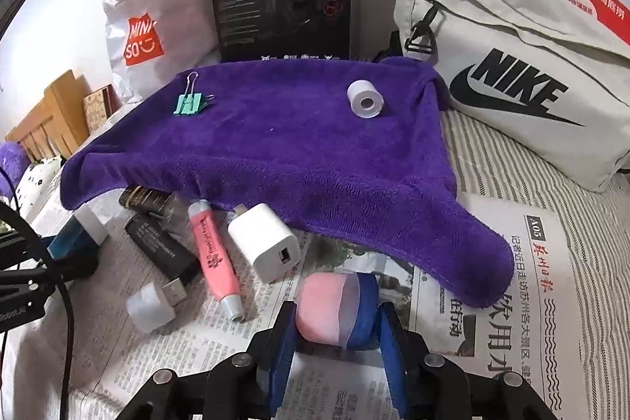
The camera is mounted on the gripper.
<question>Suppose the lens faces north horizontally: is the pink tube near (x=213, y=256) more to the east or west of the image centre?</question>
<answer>west</answer>
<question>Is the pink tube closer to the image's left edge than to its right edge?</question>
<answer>yes</answer>
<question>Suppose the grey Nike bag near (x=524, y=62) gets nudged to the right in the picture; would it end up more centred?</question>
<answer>no</answer>
